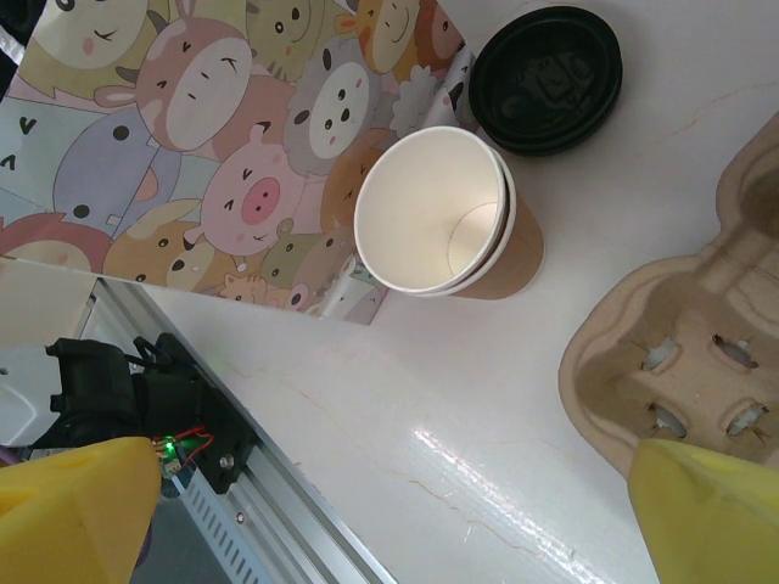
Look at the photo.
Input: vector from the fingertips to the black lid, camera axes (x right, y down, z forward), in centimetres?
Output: [10.3, -17.5, 21.3]
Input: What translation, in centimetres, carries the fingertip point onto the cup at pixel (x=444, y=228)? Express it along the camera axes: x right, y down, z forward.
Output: [3.7, -7.7, 22.8]
